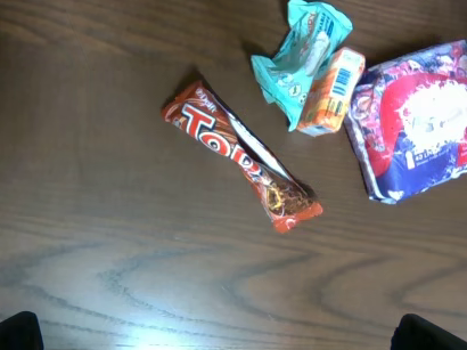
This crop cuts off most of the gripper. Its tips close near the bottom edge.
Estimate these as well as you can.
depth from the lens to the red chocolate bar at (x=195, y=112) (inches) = 13
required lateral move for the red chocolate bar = left
